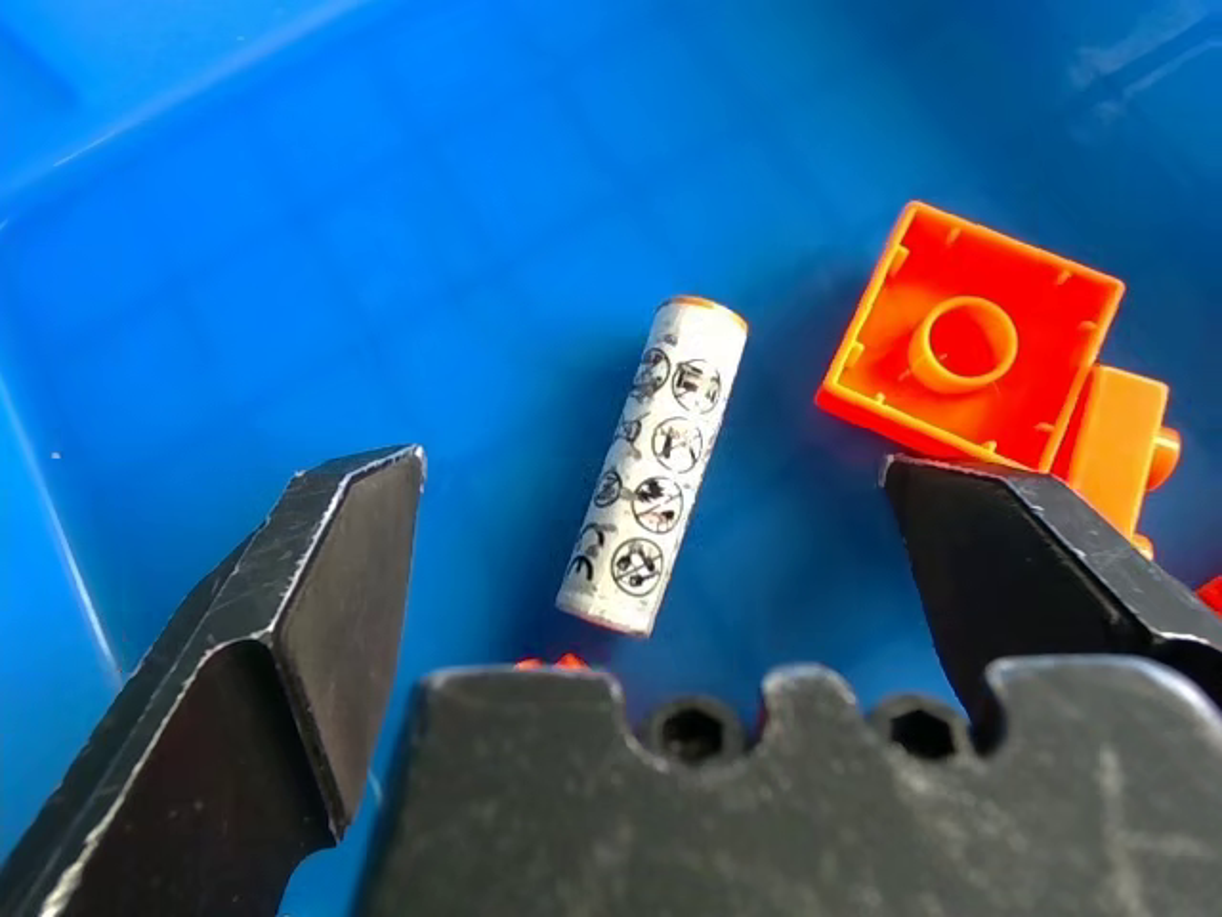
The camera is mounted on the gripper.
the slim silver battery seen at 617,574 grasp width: 1.4 centimetres
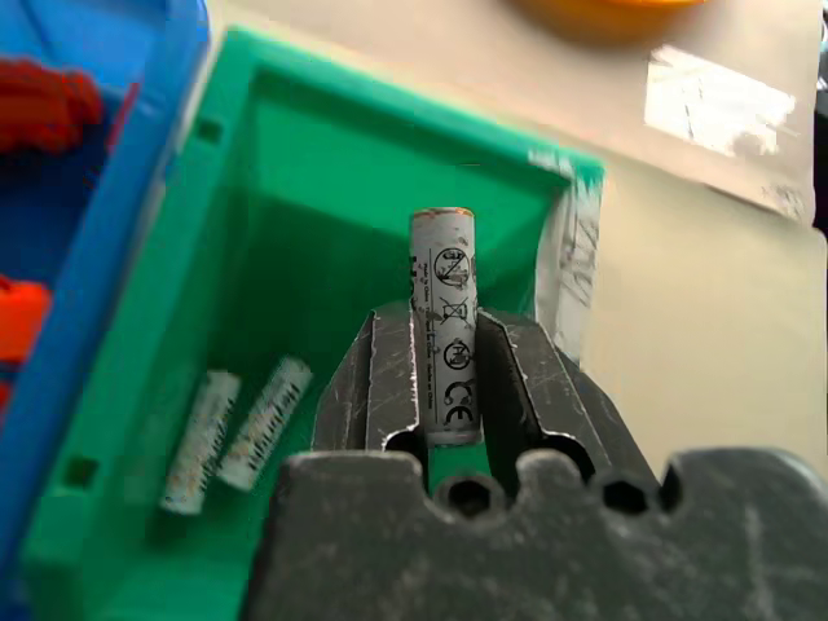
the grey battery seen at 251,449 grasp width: 1.4 centimetres
